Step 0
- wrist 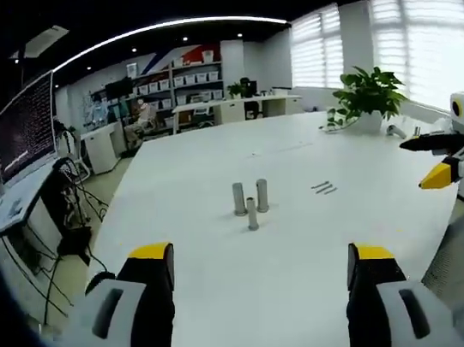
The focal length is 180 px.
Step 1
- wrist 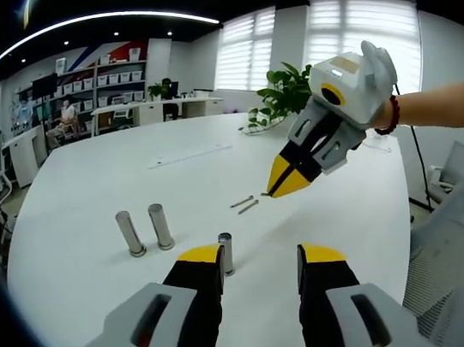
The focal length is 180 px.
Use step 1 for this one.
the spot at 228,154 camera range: 1.8 feet
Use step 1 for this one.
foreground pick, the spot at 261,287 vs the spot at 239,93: the spot at 261,287
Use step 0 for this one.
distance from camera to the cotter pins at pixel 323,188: 1.3 feet
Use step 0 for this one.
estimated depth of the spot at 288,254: 0.8 feet
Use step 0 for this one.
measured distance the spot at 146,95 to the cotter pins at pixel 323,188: 18.1 feet
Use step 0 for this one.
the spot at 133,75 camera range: 13.8 feet
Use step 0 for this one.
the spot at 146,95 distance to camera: 15.0 feet
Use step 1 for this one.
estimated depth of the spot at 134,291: 0.5 feet
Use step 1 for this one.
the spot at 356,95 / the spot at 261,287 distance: 0.7 feet
